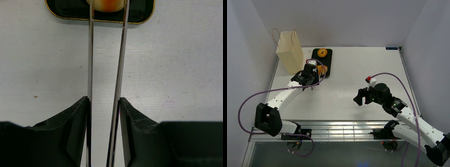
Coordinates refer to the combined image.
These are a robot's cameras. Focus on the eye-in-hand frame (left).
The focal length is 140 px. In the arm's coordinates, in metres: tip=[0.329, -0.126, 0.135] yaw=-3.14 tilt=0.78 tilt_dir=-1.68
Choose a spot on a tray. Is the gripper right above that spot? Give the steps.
Tray: pixel (139, 10)
Going straight down, the gripper lands at: (99, 86)
Error right in the picture: about 0.073 m
Error up in the picture: about 0.141 m
Picture right, in the arm's axes = (cos(yaw), sin(yaw)) = (cos(-3.14), sin(-3.14)) = (-1.000, -0.002)
Picture up, in the arm's axes = (-sin(yaw), cos(yaw)) = (0.002, -1.000)
Move = error right * picture right + error up * picture up = 0.073 * (-1.000, -0.002) + 0.141 * (0.002, -1.000) = (-0.073, -0.141) m
New position = tip + move = (0.329, -0.126) + (-0.073, -0.141) = (0.256, -0.267) m
Length of the move = sqrt((-0.073)^2 + (-0.141)^2) = 0.159 m
Lined up (within 0.02 m)? 0.159 >= 0.02, so no
